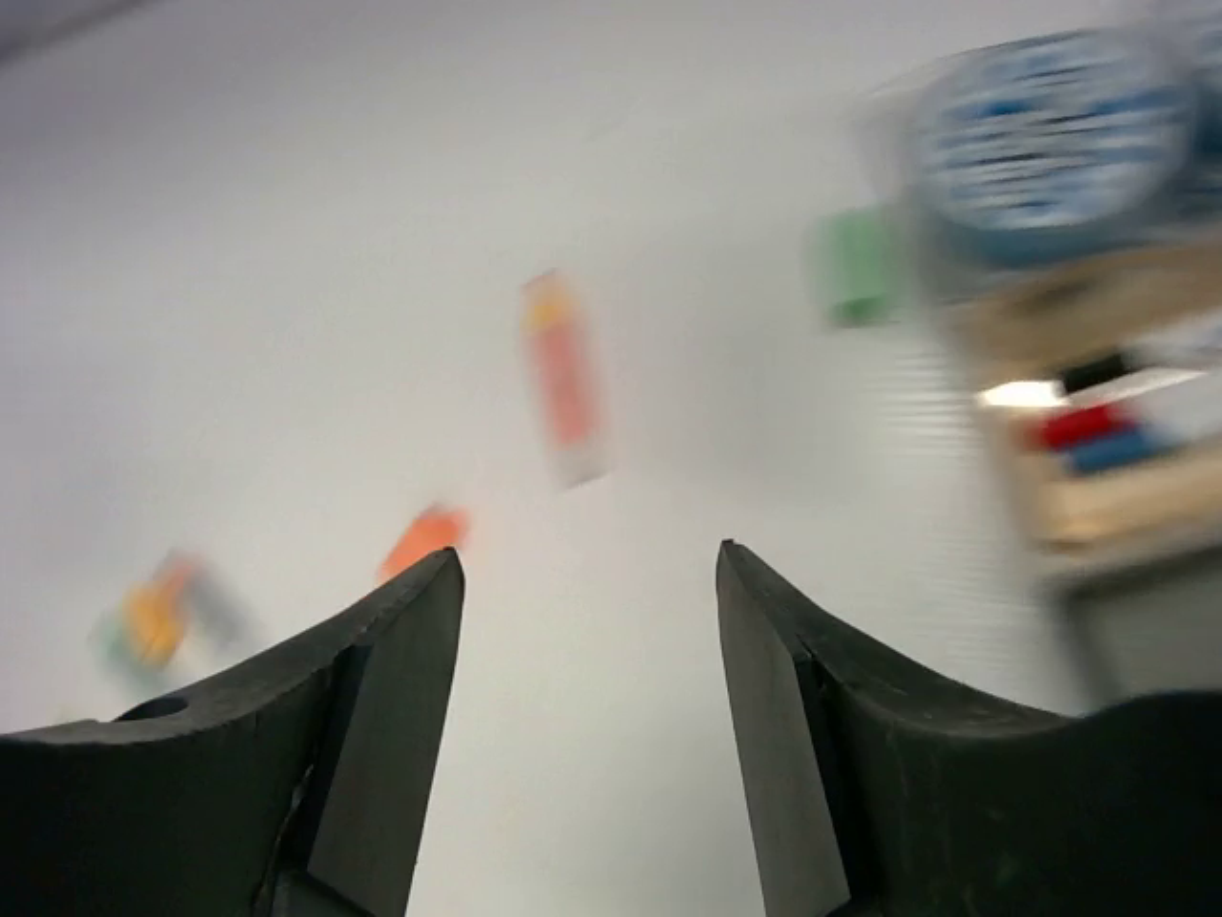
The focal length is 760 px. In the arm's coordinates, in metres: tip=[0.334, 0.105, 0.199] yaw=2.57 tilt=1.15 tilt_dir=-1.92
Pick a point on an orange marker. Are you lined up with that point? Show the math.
Orange marker: at (554, 323)
Where the gripper would land, going straight down: (797, 595)
Gap right in the picture ≈ -0.105 m
Gap up in the picture ≈ 0.132 m
Picture right, in the arm's axes = (cos(yaw), sin(yaw)) = (cos(2.57), sin(2.57)) = (-0.841, 0.541)
Picture up, in the arm's axes = (-sin(yaw), cos(yaw)) = (-0.541, -0.841)
Move = gap right × picture right + gap up × picture up = -0.105 × (-0.841, 0.541) + 0.132 × (-0.541, -0.841) = (0.017, -0.168) m
Target = tip + move = (0.334, 0.105) + (0.017, -0.168) = (0.351, -0.063) m
Distance to move = √(0.017² + (-0.168)²) = 0.169 m
Lined up (within 0.02 m)? 0.169 ≥ 0.02, so no
